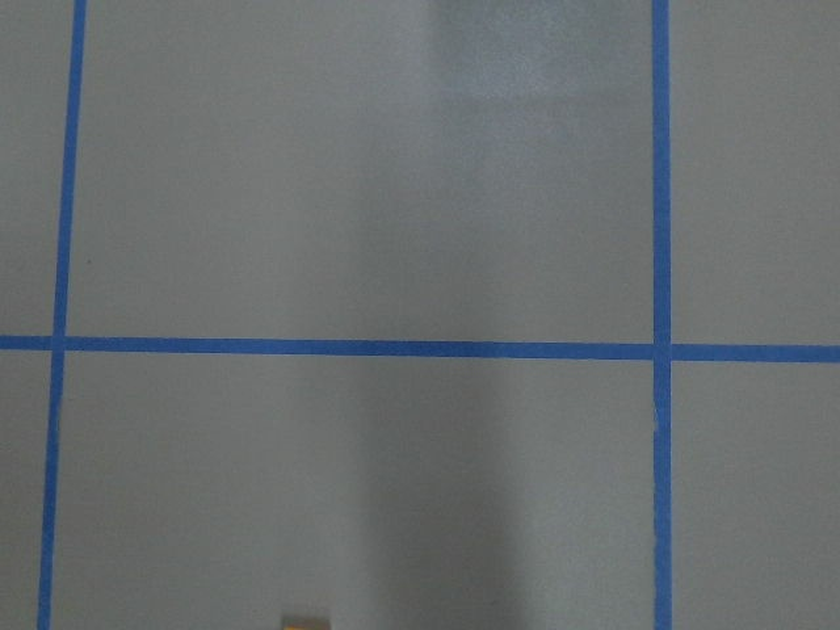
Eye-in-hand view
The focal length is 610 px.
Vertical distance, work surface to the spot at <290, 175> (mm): 0
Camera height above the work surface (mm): 377
